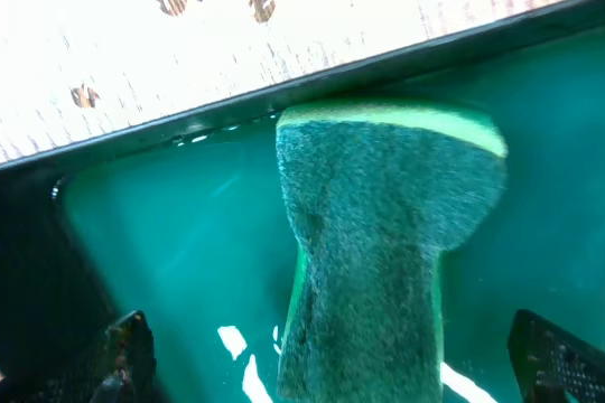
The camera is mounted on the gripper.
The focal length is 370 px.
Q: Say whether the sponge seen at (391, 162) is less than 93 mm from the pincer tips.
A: yes
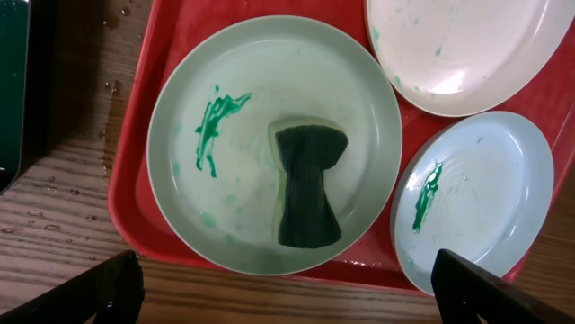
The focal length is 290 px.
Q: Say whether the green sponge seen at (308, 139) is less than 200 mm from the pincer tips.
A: yes
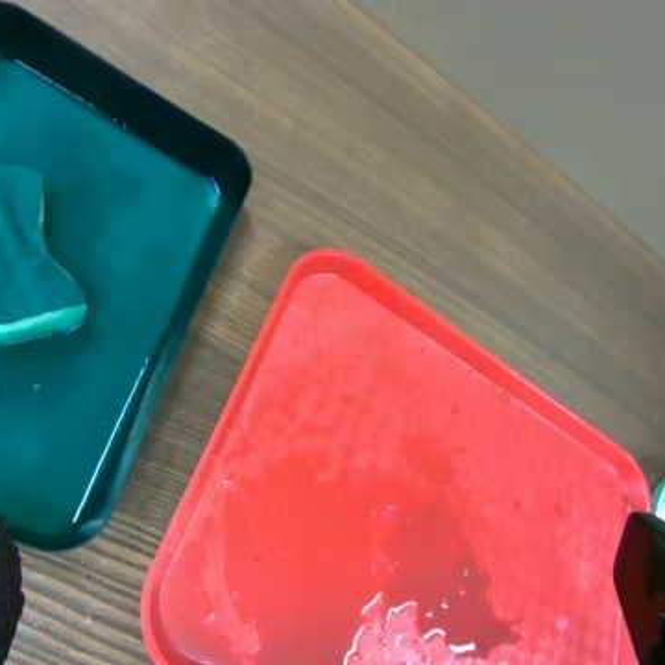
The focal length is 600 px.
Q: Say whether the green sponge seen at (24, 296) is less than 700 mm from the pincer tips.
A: yes
